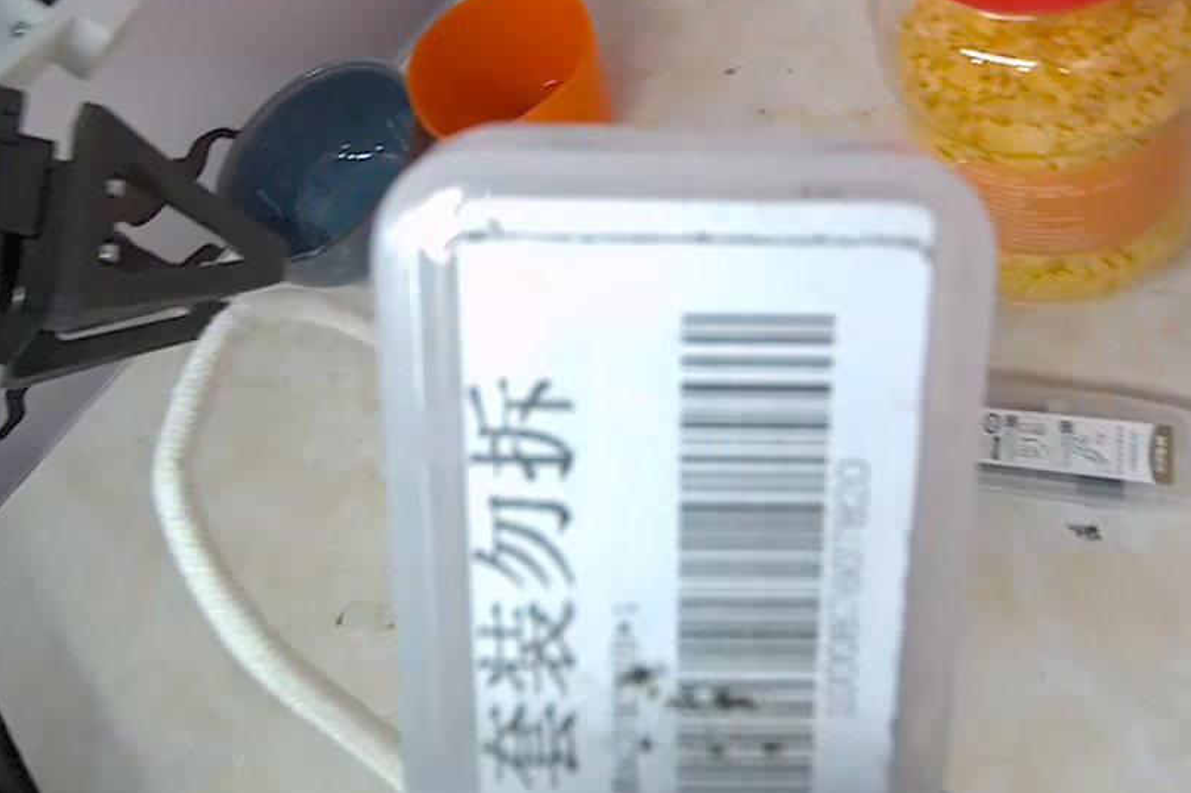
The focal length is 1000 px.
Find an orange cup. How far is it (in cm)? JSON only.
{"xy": [503, 59], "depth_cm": 63.0}
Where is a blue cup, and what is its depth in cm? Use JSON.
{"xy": [326, 147], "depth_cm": 65.6}
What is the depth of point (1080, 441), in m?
0.426
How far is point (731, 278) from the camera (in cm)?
6.6
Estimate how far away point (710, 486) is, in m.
0.070
